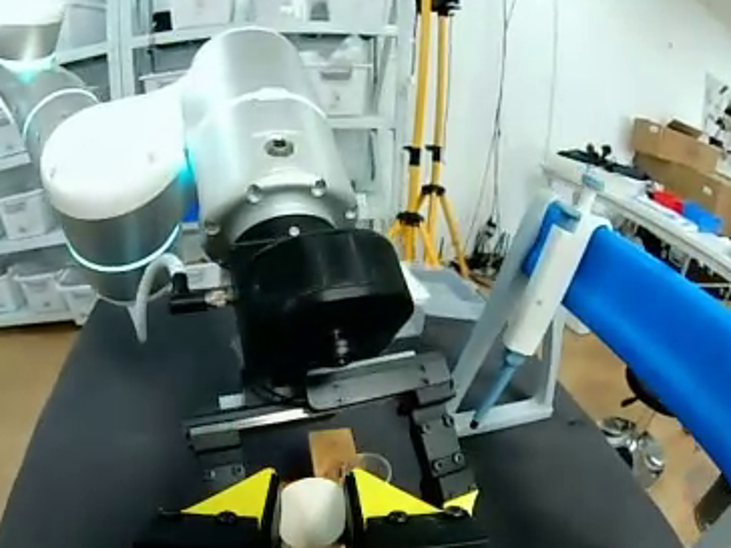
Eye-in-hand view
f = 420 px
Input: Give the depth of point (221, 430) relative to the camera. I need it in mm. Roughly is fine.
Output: 175 millimetres.
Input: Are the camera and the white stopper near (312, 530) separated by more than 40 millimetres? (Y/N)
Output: Y.
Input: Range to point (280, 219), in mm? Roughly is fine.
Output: 214 millimetres.
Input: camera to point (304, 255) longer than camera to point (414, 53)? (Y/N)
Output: N.
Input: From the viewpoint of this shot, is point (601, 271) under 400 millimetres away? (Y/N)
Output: Y.
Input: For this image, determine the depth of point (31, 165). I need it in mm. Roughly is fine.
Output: 1725 millimetres.
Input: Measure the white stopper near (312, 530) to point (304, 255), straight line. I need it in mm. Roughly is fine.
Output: 91 millimetres.
